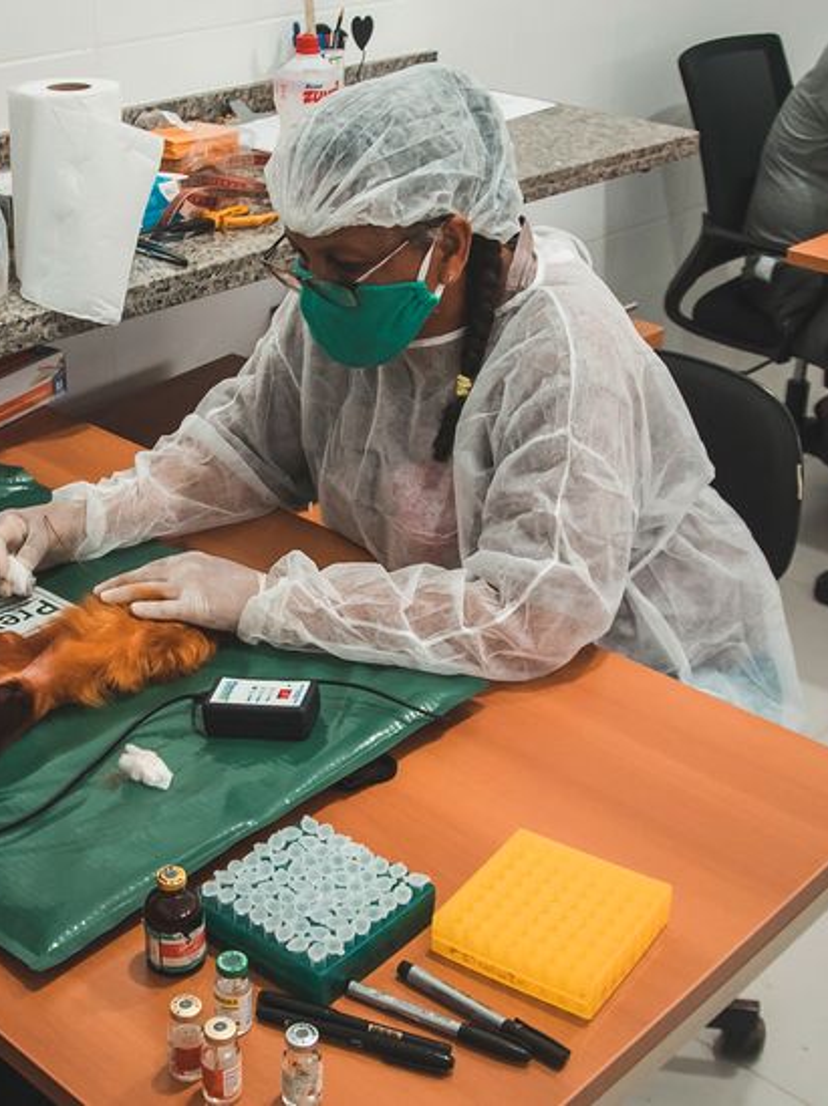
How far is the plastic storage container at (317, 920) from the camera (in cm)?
123.9
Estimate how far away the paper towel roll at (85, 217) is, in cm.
207.8
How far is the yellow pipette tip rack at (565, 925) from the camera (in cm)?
123.3
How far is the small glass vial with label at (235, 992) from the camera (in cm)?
112.5
